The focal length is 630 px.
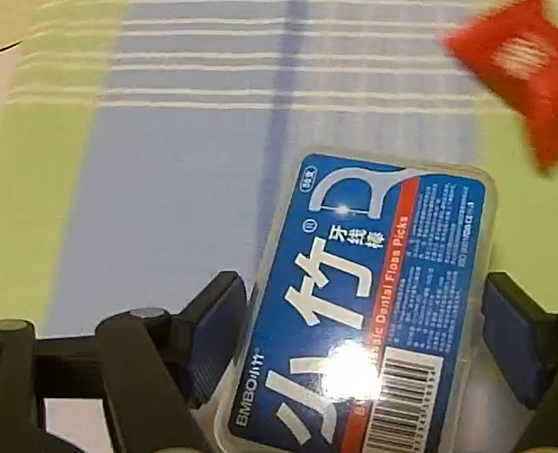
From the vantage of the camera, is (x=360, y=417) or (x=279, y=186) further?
(x=279, y=186)

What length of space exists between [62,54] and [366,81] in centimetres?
13.1

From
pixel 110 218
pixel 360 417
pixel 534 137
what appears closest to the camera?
pixel 360 417

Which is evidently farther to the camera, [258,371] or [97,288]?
[97,288]

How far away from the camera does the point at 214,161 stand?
226mm

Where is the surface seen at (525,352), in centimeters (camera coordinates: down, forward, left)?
(2.5, 11.1, -4.5)

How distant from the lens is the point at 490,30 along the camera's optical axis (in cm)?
22.2

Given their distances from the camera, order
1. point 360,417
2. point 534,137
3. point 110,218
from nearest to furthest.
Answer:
point 360,417
point 534,137
point 110,218

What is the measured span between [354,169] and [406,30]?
0.107 metres

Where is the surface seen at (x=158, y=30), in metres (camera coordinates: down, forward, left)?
(-0.080, 0.252, 0.052)

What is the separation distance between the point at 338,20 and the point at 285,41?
0.023 m

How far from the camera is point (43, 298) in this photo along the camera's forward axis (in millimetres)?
215

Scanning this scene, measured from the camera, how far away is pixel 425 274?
142 mm

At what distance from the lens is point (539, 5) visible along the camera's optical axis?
22.4cm

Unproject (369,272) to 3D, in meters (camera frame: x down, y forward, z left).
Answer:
(0.011, 0.145, -0.021)

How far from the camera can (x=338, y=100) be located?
229 millimetres

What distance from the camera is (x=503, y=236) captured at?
20.1cm

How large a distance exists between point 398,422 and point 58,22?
0.738 ft

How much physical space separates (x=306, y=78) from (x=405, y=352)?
129 mm

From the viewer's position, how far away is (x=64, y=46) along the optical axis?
0.257 m

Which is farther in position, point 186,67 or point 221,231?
point 186,67

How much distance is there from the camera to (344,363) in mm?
139

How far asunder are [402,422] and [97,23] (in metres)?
0.210
